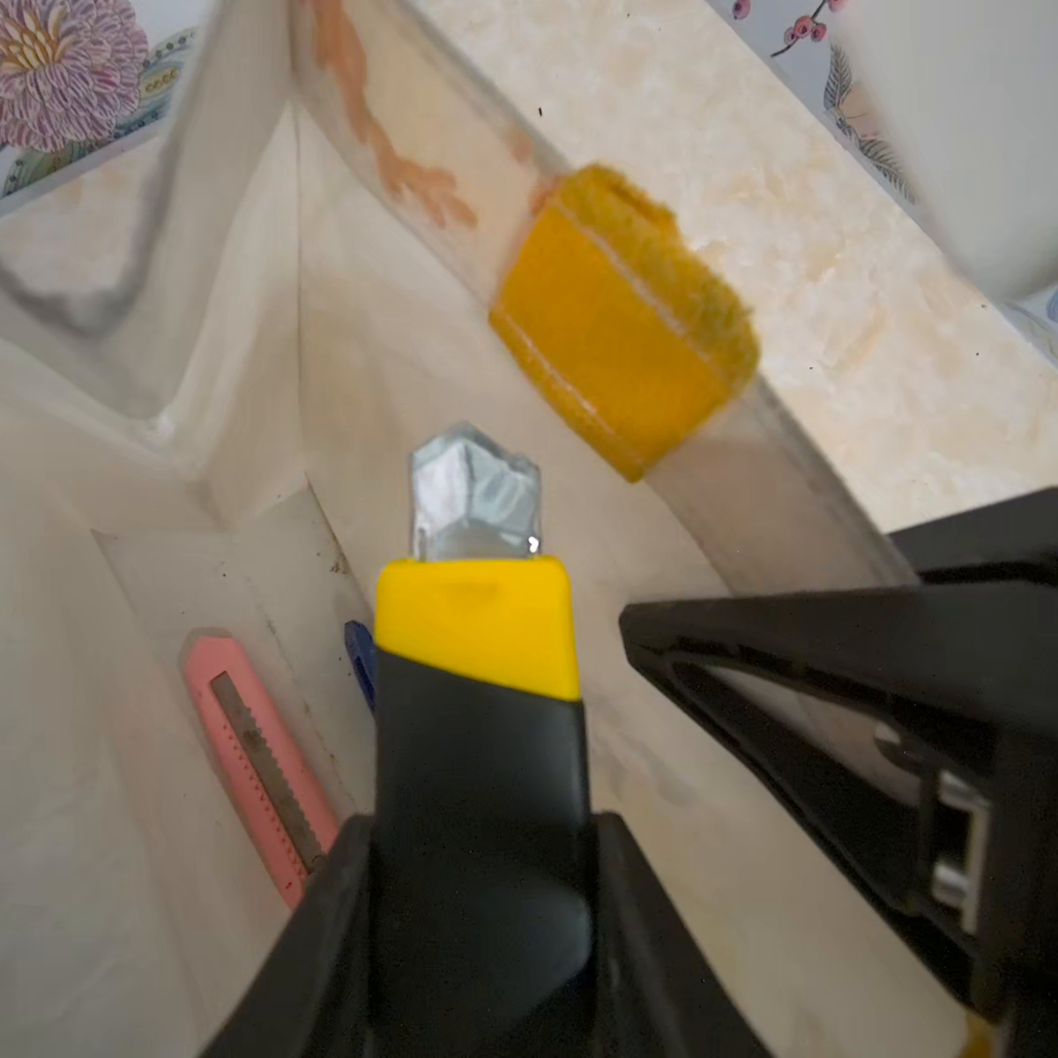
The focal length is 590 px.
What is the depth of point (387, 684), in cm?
8.5
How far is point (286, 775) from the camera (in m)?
0.249
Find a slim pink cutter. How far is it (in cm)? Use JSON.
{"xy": [259, 761], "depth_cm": 24.8}
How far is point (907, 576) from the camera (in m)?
0.094
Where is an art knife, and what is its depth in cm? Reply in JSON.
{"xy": [479, 642], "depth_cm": 8.5}
